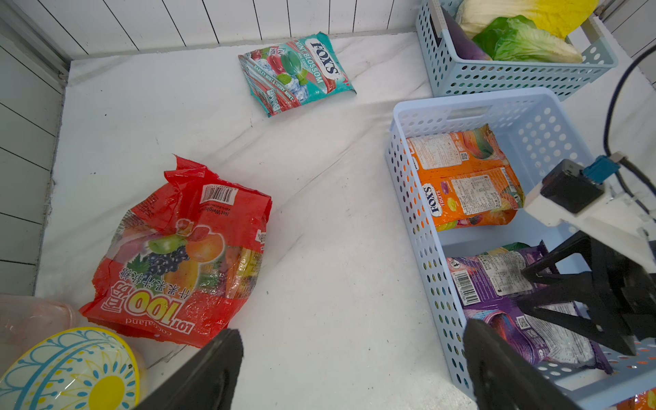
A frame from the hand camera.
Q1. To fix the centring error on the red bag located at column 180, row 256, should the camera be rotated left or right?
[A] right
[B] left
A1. B

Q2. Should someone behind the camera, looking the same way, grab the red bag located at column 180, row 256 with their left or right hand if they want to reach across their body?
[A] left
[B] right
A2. B

